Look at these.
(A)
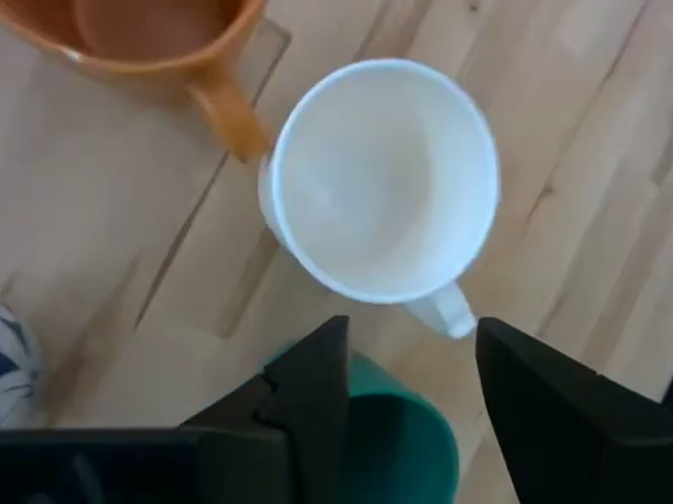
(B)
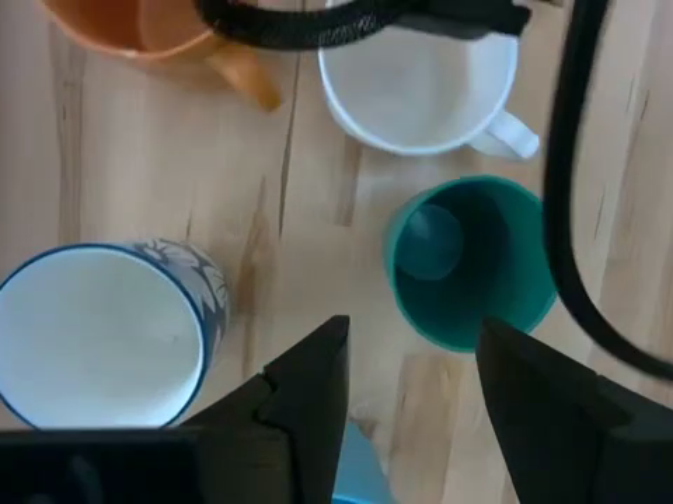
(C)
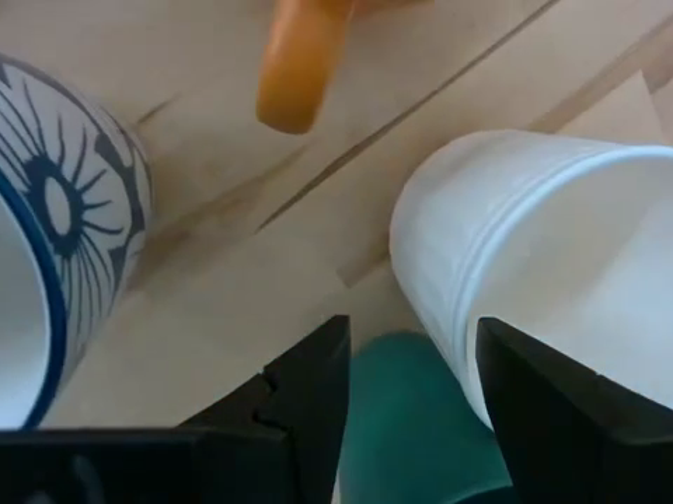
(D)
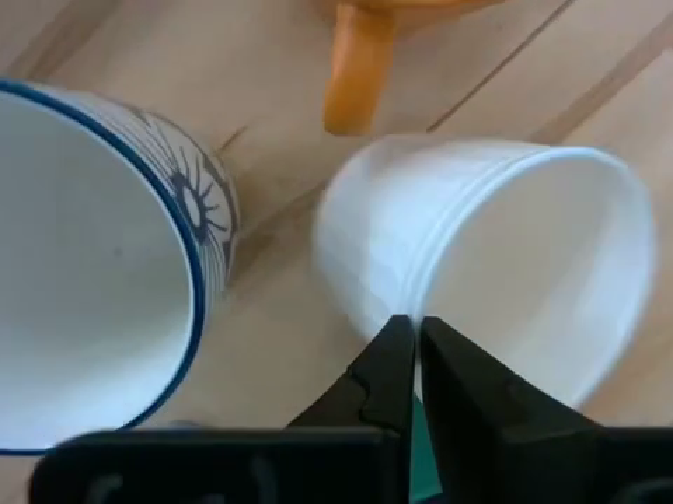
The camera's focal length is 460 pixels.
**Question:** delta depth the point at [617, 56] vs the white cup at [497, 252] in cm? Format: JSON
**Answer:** {"result_cm": 3.8}

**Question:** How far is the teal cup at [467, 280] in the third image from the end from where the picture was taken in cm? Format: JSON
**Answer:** {"result_cm": 26.7}

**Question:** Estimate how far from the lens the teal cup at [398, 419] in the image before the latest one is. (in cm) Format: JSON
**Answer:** {"result_cm": 15.4}

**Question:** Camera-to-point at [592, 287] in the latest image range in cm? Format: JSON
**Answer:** {"result_cm": 14.1}

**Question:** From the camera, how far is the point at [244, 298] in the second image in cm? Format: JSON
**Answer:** {"result_cm": 29.3}

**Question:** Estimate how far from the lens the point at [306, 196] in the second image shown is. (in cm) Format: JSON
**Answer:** {"result_cm": 28.6}

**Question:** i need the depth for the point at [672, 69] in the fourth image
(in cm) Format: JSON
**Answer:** {"result_cm": 19.0}

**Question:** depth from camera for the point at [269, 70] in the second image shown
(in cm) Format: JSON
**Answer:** {"result_cm": 27.6}

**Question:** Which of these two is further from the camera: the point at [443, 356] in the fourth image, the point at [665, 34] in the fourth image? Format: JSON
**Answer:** {"result": "point at [665, 34] in the fourth image"}

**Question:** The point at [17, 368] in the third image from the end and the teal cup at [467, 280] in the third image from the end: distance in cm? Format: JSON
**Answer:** {"result_cm": 22.2}

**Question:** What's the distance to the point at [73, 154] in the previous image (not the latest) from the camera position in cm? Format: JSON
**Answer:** {"result_cm": 9.3}

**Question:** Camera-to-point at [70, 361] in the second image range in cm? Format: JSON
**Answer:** {"result_cm": 19.8}

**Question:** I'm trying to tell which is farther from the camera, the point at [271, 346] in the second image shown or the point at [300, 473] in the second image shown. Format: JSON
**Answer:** {"result": "point at [271, 346] in the second image shown"}

